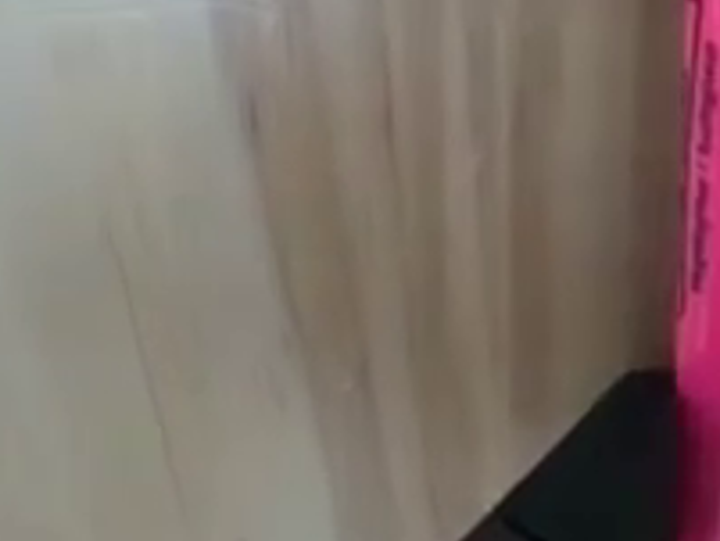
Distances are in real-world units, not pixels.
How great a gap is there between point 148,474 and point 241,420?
11mm

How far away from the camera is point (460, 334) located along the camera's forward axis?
108mm

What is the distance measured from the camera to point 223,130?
105 mm

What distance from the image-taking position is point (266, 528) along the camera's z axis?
0.118 meters

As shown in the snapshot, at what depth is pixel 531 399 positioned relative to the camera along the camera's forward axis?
0.109 m

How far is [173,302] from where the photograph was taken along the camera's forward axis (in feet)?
0.365

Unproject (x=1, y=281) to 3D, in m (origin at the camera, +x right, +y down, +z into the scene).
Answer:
(-0.031, 0.001, 0.113)

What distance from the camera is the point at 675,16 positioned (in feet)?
0.310

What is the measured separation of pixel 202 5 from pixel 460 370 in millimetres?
39

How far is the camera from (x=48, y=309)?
0.373 ft

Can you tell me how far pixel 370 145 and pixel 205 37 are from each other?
0.053 feet

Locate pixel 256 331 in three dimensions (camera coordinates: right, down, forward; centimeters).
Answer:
(-0.9, 0.5, 11.1)

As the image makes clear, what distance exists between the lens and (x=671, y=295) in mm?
103

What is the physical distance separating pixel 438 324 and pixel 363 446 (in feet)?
0.048

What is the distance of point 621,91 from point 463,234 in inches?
0.75

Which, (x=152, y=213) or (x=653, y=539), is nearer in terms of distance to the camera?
(x=653, y=539)

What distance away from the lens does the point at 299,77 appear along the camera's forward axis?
0.102 metres

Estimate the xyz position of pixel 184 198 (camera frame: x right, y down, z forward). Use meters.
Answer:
(-0.015, -0.006, 0.108)

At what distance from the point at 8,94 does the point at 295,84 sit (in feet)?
0.080
